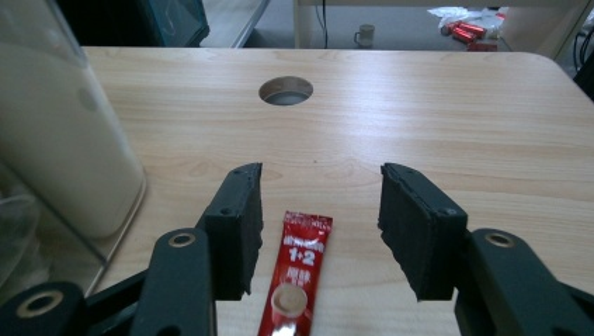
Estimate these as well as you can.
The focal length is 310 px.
**How far away from the viewer does the sachet near (295, 280) sit (cm)?**
14.9 cm.

**distance camera the spot at pixel (240, 155)
Use cm.**
22.2 cm.

**how much further back is the spot at pixel (173, 110) compared to the spot at pixel (240, 255)
Use cm.**
19.2 cm.

**i need the depth for the spot at pixel (487, 215)
Use cm.**
17.6 cm.

**I'd like the distance from the camera to the spot at pixel (25, 110). Use cm.**
11.3 cm.

**i need the depth for the box wall near (55, 141)
Use cm.**
12.6 cm.

**how about the spot at pixel (114, 17), is it farther than 50 cm from the camera**
Yes.

**Less than 40 cm between the lens and the spot at pixel (325, 196)?**
Yes.

